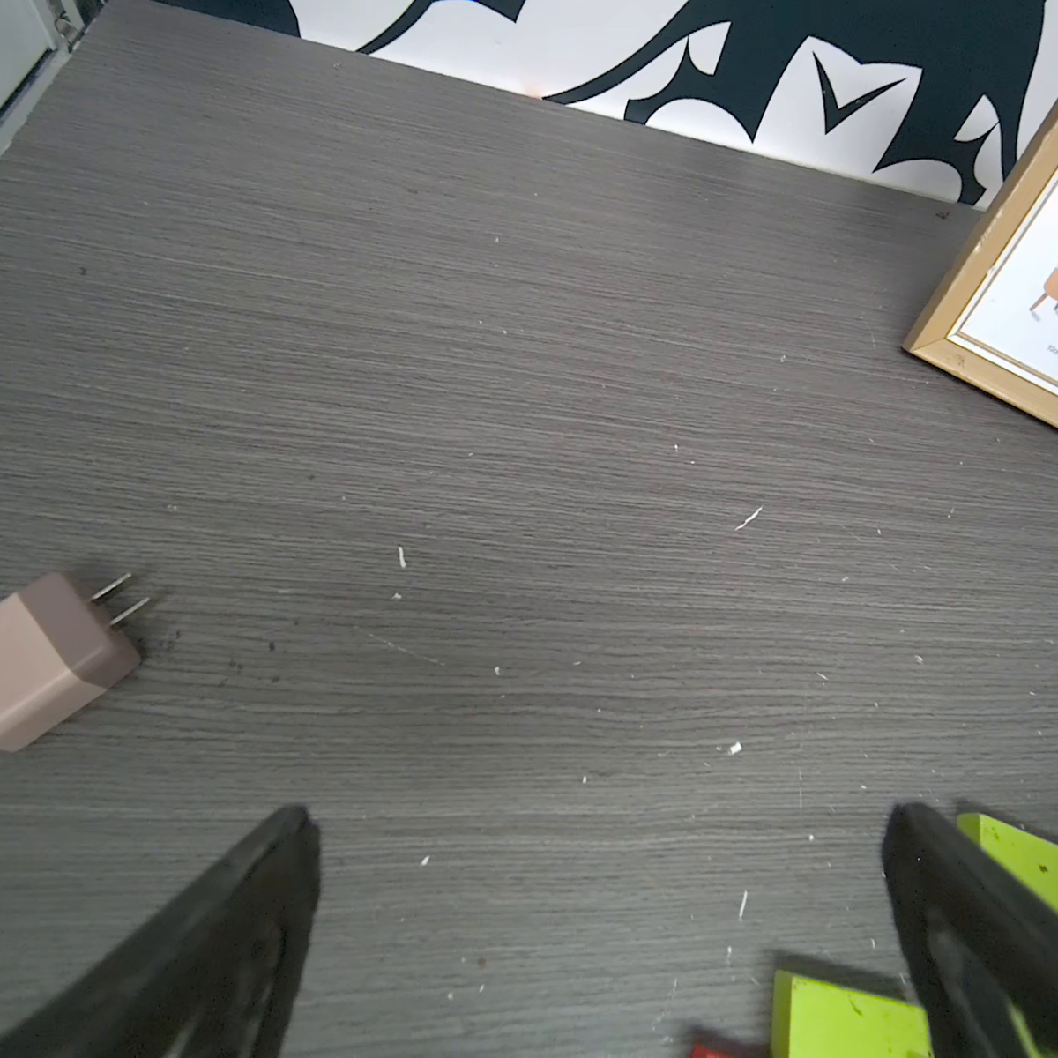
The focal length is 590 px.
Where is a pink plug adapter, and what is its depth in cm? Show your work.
Location: (43, 651)
Opposite edges: (9, 596), (82, 706)
Apparent size = sqrt((82 - 9)^2 + (706 - 596)^2) = 132 px
Physical size ≈ 4.5 cm
Distance from the camera = focal length * physical size / apparent size = 590 * 4.5 / 132 = 20.1 cm
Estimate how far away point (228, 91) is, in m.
0.399
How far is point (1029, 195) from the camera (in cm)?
35.7
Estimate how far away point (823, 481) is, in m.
0.351
